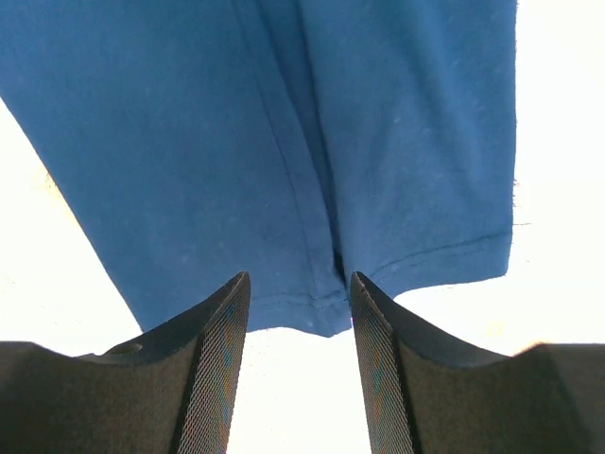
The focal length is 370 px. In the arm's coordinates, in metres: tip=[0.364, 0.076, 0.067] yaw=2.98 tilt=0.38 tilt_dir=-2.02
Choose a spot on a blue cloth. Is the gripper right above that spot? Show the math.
Blue cloth: pixel (301, 144)
Going straight down, the gripper lands at: (289, 218)
Gap right in the picture ≈ 0.007 m
Gap up in the picture ≈ 0.040 m
Picture right, in the arm's axes = (cos(yaw), sin(yaw)) = (cos(2.98), sin(2.98)) = (-0.987, 0.161)
Picture up, in the arm's axes = (-sin(yaw), cos(yaw)) = (-0.161, -0.987)
Move = gap right * picture right + gap up * picture up = 0.007 * (-0.987, 0.161) + 0.040 * (-0.161, -0.987) = (-0.013, -0.038) m
Goal = tip + move = (0.364, 0.076) + (-0.013, -0.038) = (0.351, 0.038) m
Length of the move = sqrt((-0.013)^2 + (-0.038)^2) = 0.040 m
Lined up (within 0.02 m)? 0.040 >= 0.02, so no
